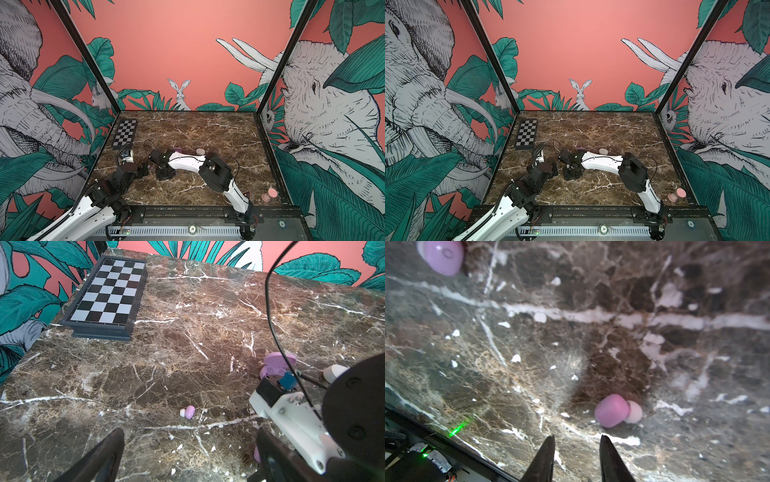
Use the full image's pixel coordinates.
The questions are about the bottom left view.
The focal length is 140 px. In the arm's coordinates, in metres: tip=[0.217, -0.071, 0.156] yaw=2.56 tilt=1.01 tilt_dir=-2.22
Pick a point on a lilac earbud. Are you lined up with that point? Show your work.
Lilac earbud: pixel (187, 412)
Spot straight below the gripper: (177, 440)
Offset right in the picture ≈ 0.016 m
Offset up in the picture ≈ 0.039 m
Picture right, in the arm's axes = (cos(yaw), sin(yaw)) = (cos(2.56), sin(2.56)) = (-0.836, 0.549)
Picture up, in the arm's axes = (-sin(yaw), cos(yaw)) = (-0.549, -0.836)
Move = offset right * picture right + offset up * picture up = 0.016 * (-0.836, 0.549) + 0.039 * (-0.549, -0.836) = (-0.035, -0.024) m
Goal = tip + move = (0.217, -0.071) + (-0.035, -0.024) = (0.182, -0.095) m
Length of the move = sqrt((-0.035)^2 + (-0.024)^2) = 0.042 m
Lined up (within 0.02 m)? 0.042 >= 0.02, so no
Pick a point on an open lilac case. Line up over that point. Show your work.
Open lilac case: pixel (277, 366)
Spot straight below the gripper: (177, 440)
Offset right in the picture ≈ 0.205 m
Offset up in the picture ≈ 0.125 m
Picture right, in the arm's axes = (cos(yaw), sin(yaw)) = (cos(2.56), sin(2.56)) = (-0.836, 0.549)
Picture up, in the arm's axes = (-sin(yaw), cos(yaw)) = (-0.549, -0.836)
Move = offset right * picture right + offset up * picture up = 0.205 * (-0.836, 0.549) + 0.125 * (-0.549, -0.836) = (-0.240, 0.008) m
Goal = tip + move = (0.217, -0.071) + (-0.240, 0.008) = (-0.023, -0.063) m
Length of the move = sqrt((-0.240)^2 + 0.008^2) = 0.240 m
Lined up before the move (within 0.02 m)? 0.240 >= 0.02, so no
